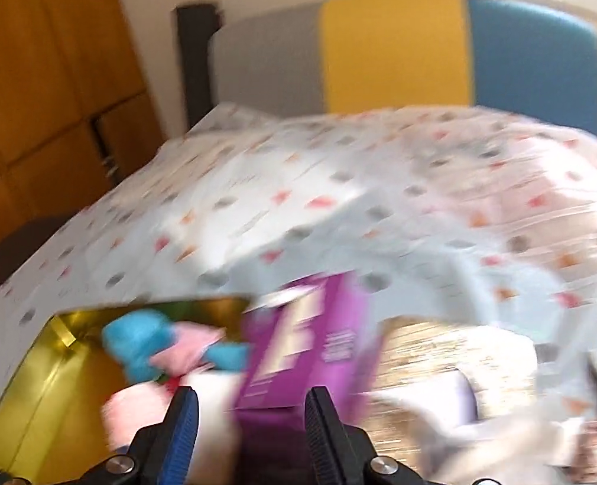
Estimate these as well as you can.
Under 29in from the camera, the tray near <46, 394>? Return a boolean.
True
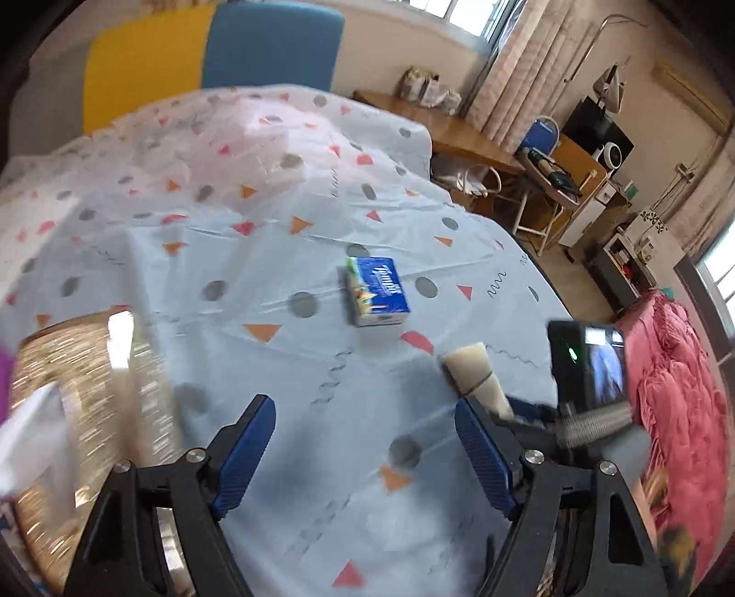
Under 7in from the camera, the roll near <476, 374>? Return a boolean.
False
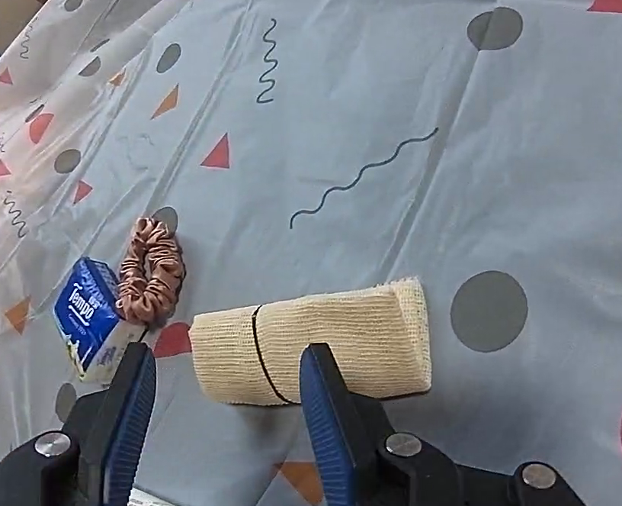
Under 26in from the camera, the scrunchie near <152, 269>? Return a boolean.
True
